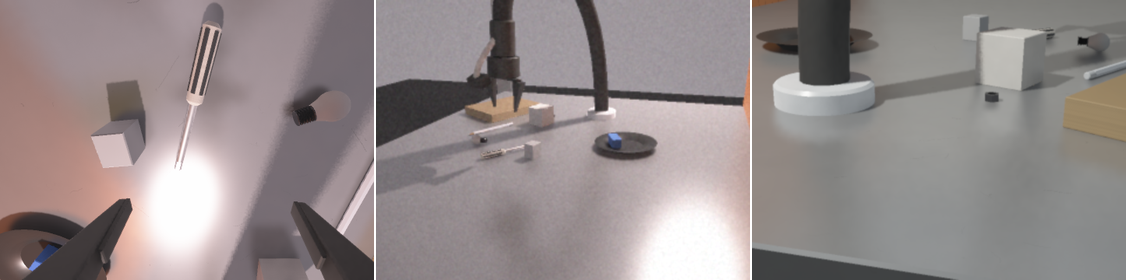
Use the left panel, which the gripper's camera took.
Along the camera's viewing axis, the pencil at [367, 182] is 17.8 cm out.
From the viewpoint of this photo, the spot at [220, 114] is 17.5 cm away.
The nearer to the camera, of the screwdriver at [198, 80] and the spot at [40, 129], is the screwdriver at [198, 80].
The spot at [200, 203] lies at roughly 22.0 cm from the camera.
